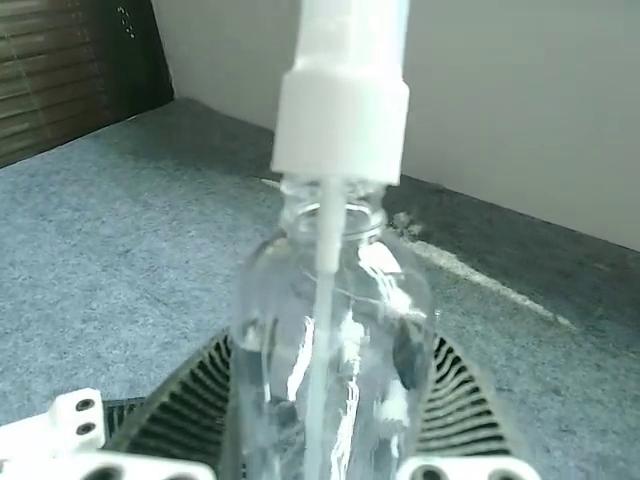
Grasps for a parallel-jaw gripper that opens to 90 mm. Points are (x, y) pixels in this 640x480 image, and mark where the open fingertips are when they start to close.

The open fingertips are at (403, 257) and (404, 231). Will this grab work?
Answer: No

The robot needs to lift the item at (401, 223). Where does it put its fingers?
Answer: [[367, 224], [446, 235]]

